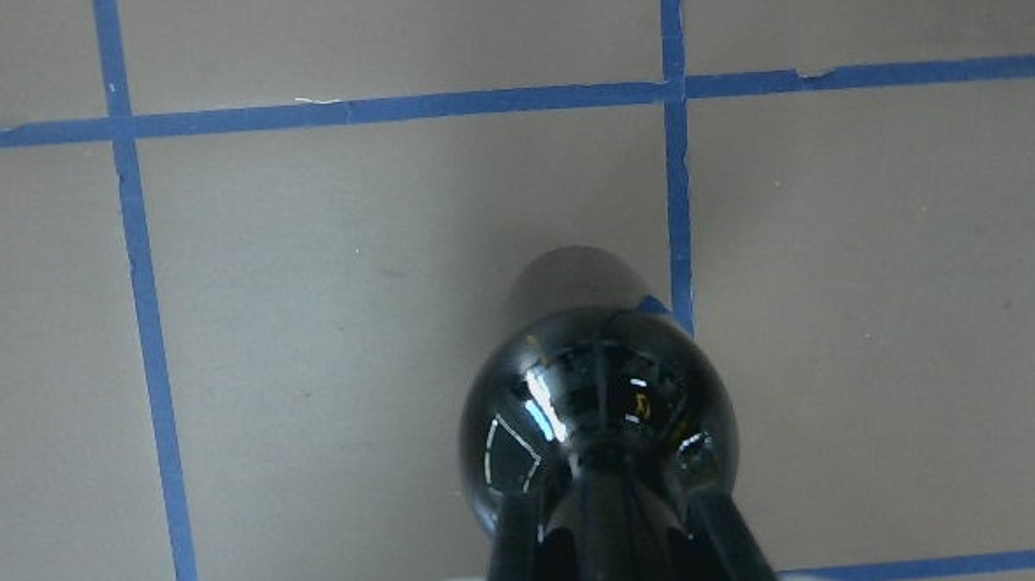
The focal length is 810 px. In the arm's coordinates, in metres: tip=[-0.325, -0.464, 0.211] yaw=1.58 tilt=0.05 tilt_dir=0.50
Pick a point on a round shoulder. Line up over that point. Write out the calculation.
Round shoulder: at (593, 409)
Where the gripper would land: (569, 307)
Error right in the image ≈ -0.002 m
Error up in the image ≈ 0.016 m (measured parallel to the ground, though from here the point appears below the landing spot)
Image right, in the arm's axes = (cos(yaw), sin(yaw)) = (cos(1.58), sin(1.58)) = (-0.009, 1.000)
Image up, in the arm's axes = (-sin(yaw), cos(yaw)) = (-1.000, -0.009)
Move = error right * image right + error up * image up = -0.002 * (-0.009, 1.000) + 0.016 * (-1.000, -0.009) = (-0.016, -0.002) m
New position = tip + move = (-0.325, -0.464) + (-0.016, -0.002) = (-0.341, -0.466) m
Length of the move = sqrt((-0.016)^2 + (-0.002)^2) = 0.016 m
Lined up before moving (within 0.02 m)? 0.016 < 0.02, so yes
